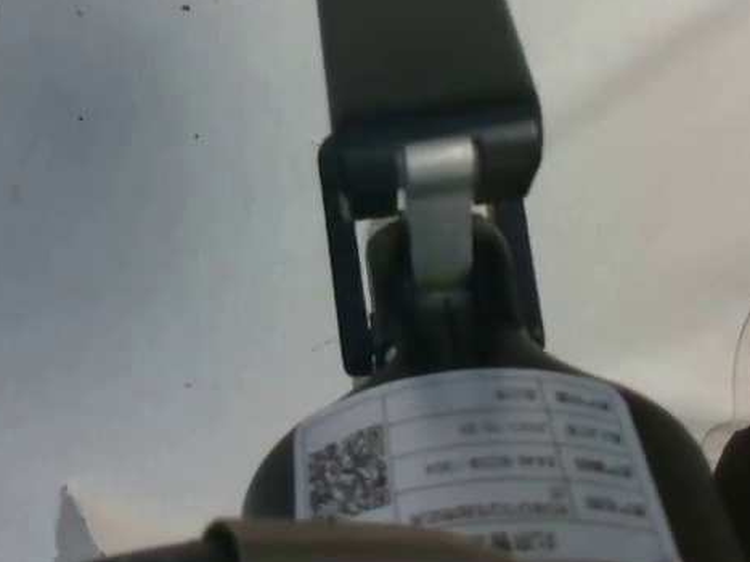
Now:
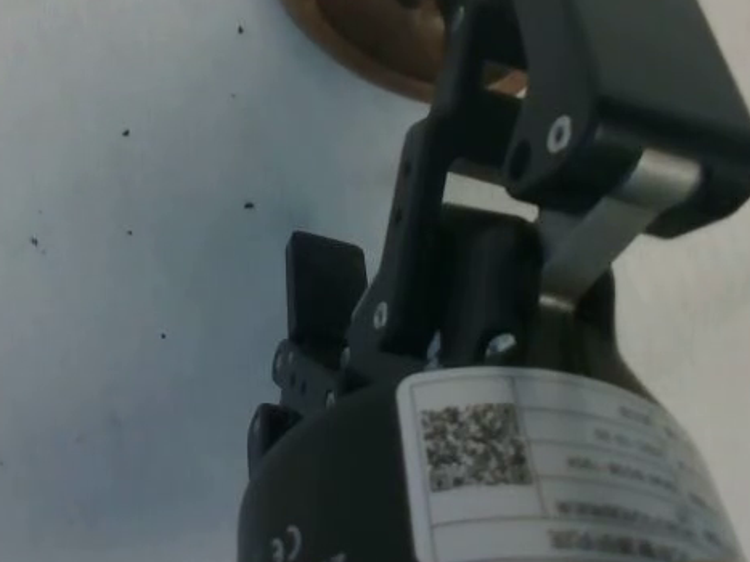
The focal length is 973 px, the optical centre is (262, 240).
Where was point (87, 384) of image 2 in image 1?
[2, 157]
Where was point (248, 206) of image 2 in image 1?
[185, 8]
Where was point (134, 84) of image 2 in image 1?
out of view
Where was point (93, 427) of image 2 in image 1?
out of view
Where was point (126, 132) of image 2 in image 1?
out of view
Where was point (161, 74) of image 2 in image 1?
out of view
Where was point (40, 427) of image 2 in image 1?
out of view
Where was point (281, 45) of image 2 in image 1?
out of view
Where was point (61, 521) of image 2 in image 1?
out of view
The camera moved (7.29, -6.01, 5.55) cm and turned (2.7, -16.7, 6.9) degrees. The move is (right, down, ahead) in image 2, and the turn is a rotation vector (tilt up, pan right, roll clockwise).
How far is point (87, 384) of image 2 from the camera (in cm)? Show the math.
In image 1: (2, 157)
Lens distortion: small
Without the rotation = (2, 157) rotated by (-2.7, 16.7, -6.9) degrees = (286, 219)
Disparity in x = 286 - 87 = 199 px
Pixels from centre = 286 - 262 = 24 px
Depth = (focal length * move right - pixels from centre * move ahead) / disparity = (973 * 7.29 - 24 * 5.55) / 199 = (7093.17 - 133.2) / 199 = 6959.97 / 199 = 35.0 cm
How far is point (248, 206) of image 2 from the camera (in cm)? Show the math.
In image 1: (185, 8)
Lens distortion: small
Without the rotation = (185, 8) rotated by (-2.7, 16.7, -6.9) degrees = (445, 47)
Disparity in x = 445 - 248 = 197 px
Pixels from centre = 445 - 262 = 183 px
Depth = (focal length * move right - pixels from centre * move ahead) / disparity = (973 * 7.29 - 183 * 5.55) / 197 = (7093.17 - 1015.65) / 197 = 6077.52 / 197 = 30.9 cm
